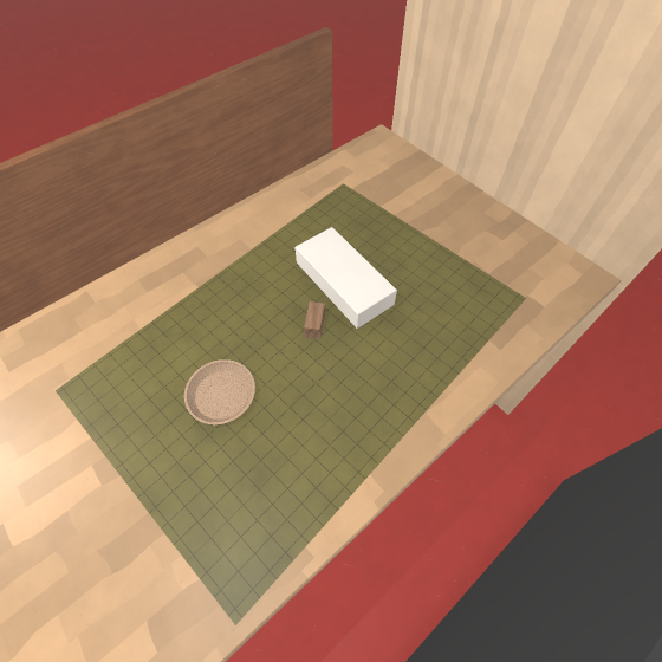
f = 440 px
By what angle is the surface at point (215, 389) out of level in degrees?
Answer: 0
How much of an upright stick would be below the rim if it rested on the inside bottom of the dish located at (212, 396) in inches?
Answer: 0.5
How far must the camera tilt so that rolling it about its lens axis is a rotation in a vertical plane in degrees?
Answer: 58
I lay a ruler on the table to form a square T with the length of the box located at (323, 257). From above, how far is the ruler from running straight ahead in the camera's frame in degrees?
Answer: 54
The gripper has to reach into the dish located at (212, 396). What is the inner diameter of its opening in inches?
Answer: 3.7
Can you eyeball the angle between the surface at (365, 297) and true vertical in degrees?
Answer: 90
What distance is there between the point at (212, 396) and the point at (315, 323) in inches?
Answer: 7.4
